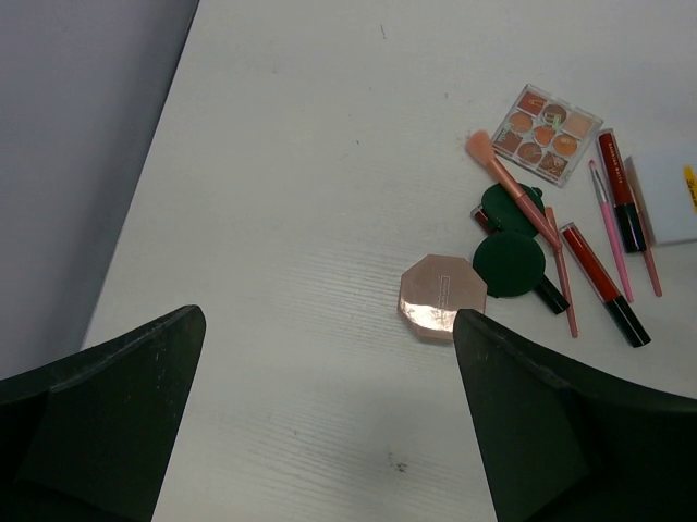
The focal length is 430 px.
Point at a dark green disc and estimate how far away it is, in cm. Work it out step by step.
Location: (509, 258)
Endpoints: (494, 234), (525, 291)
Apparent span = √((525 − 494)² + (291 − 234)²) = 65 px
Real span ≈ 4.9 cm
Depth = focal length × real span / apparent span = 430 × 4.9 / 65 = 32.4 cm
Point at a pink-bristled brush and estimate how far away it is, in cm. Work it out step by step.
Location: (477, 146)
Endpoints: (471, 135), (545, 240)
Apparent span = √((545 − 471)² + (240 − 135)²) = 128 px
Real span ≈ 10.5 cm
Depth = focal length × real span / apparent span = 430 × 10.5 / 128 = 35.3 cm
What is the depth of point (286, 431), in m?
0.33
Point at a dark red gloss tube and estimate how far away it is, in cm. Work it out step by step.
Location: (613, 299)
Endpoints: (564, 227), (643, 344)
Apparent span = √((643 − 564)² + (344 − 227)²) = 141 px
Real span ≈ 10.2 cm
Depth = focal length × real span / apparent span = 430 × 10.2 / 141 = 31.1 cm
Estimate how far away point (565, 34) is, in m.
0.37
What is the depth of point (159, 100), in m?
0.42
